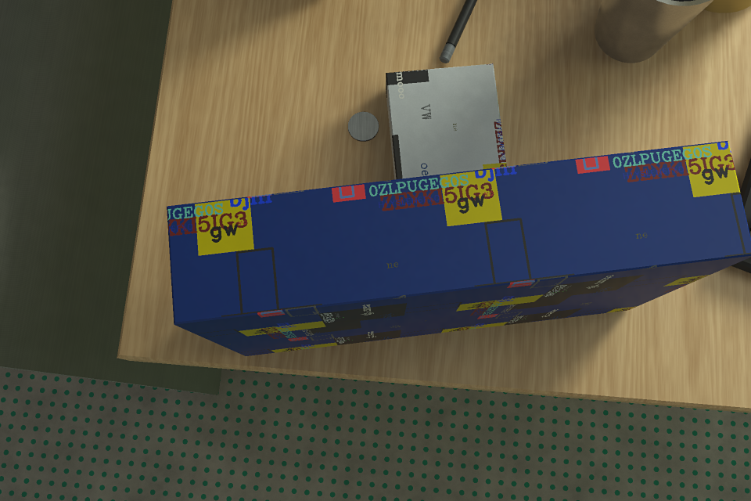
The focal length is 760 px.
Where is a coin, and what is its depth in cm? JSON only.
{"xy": [363, 126], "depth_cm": 54.3}
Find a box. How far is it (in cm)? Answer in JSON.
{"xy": [454, 249], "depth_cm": 34.0}
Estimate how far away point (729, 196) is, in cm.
34.4
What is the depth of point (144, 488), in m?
1.373
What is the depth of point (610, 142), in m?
0.540
